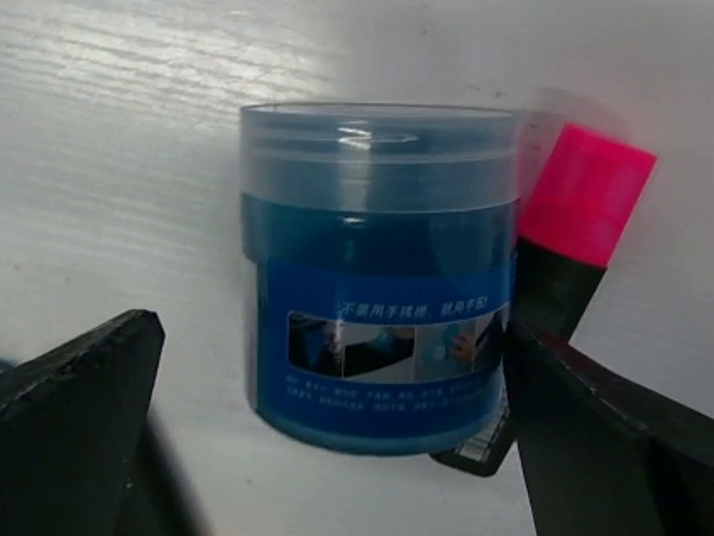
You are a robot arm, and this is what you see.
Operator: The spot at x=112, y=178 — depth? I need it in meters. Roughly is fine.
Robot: 0.19 m.
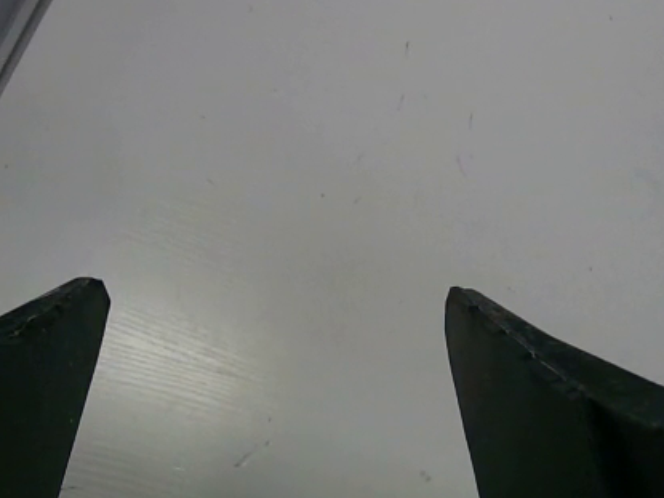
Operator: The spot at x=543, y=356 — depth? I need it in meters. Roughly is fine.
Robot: 0.10 m.
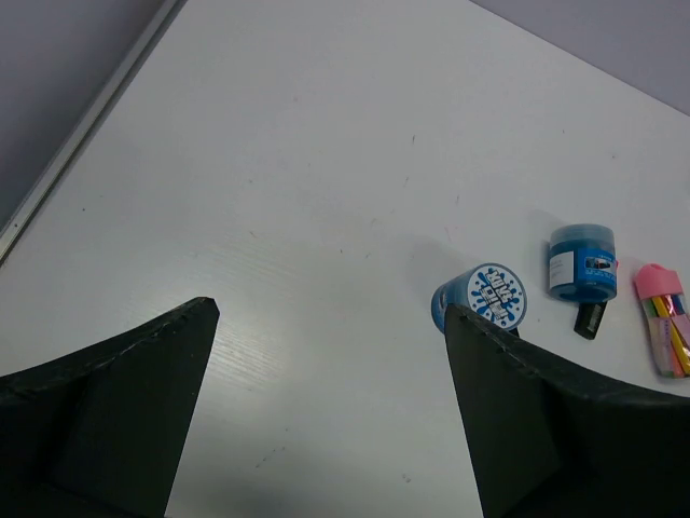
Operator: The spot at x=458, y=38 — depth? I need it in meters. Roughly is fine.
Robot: 0.56 m.
